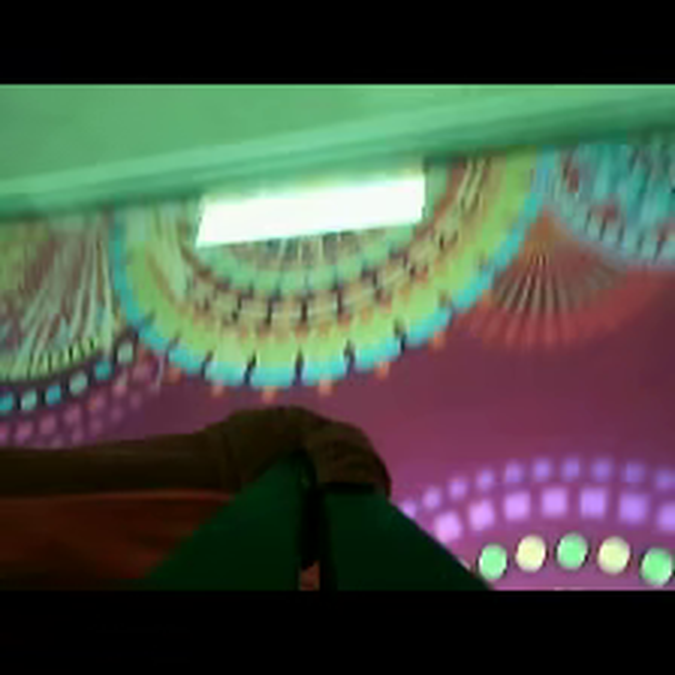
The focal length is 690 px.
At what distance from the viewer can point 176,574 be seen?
10.1 cm

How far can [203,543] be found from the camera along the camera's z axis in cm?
11.1

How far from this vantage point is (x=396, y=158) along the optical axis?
2.370 ft

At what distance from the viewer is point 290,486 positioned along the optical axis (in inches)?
5.51

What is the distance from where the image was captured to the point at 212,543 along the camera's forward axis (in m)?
0.11

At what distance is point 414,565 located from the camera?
0.10m

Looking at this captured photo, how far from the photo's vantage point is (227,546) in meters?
0.11

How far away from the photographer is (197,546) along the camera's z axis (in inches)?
4.34

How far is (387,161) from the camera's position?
725 mm
